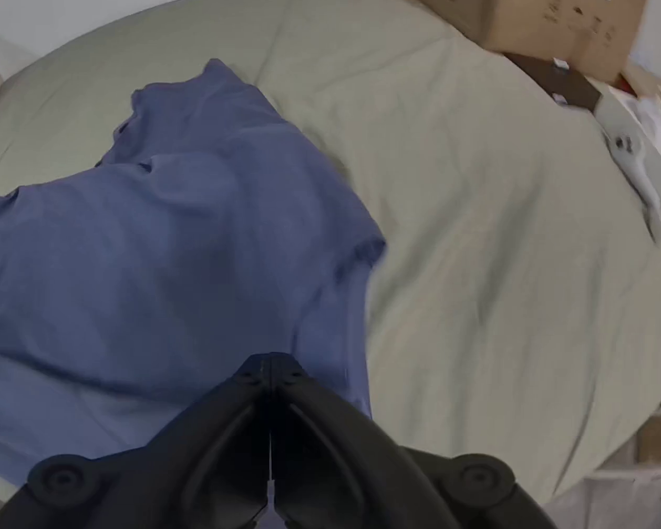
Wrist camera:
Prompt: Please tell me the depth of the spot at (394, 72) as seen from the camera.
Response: The camera is 0.340m from the spot at (394, 72).

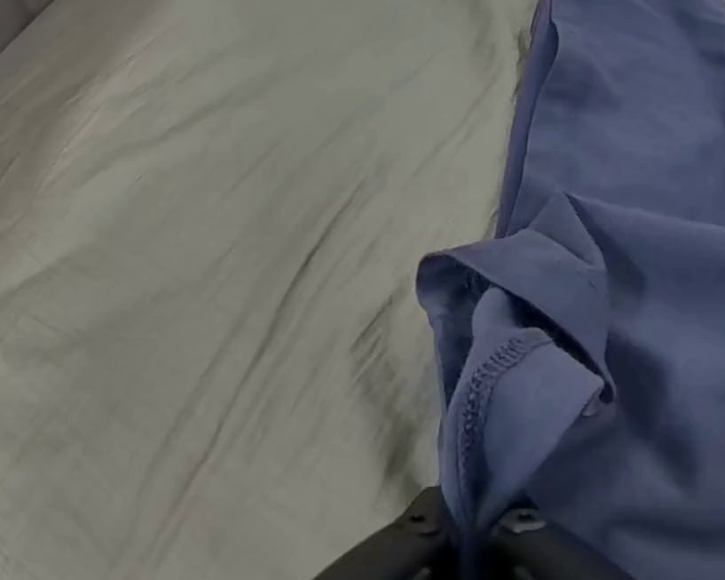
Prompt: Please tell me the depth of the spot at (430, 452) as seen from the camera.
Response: The camera is 0.142m from the spot at (430, 452).

